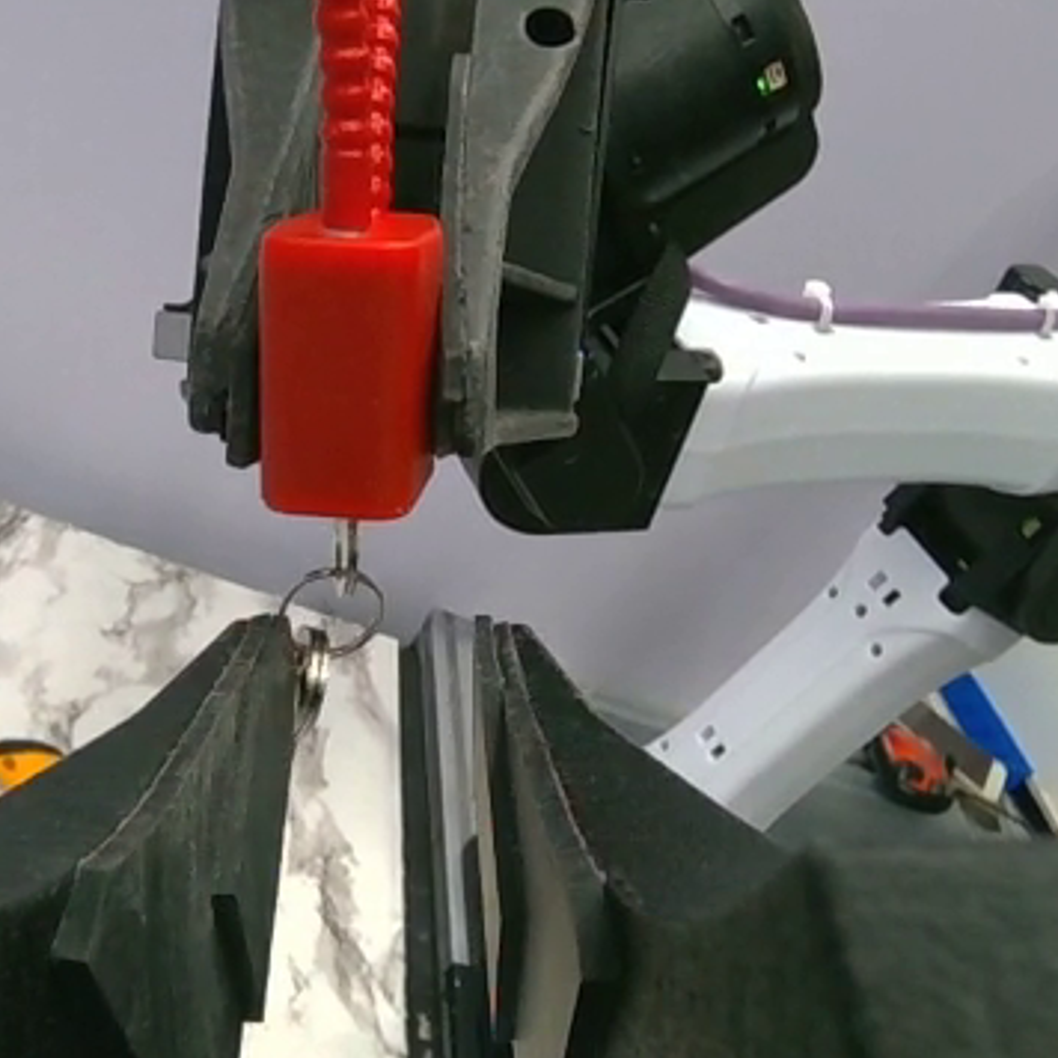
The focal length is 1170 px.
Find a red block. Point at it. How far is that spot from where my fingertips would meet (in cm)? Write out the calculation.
Where the fingertips would meet: pixel (382, 649), depth ~ 14.9 cm
Red block: pixel (349, 301), depth ~ 12.1 cm
Forward = object depth - fingertip depth = 12.1 - 14.9 = -2.8 cm
Right of the fingertips ~ -0.2 cm
Down from the fingertips ~ -3.9 cm
Straight-line distance = sqrt(forward**2 + right**2 + down**2) = sqrt((-2.8)**2 + (-0.2)**2 + (-3.9)**2) = 4.8 cm
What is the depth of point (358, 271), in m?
0.119
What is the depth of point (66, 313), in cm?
72.6
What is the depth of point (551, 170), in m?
0.195
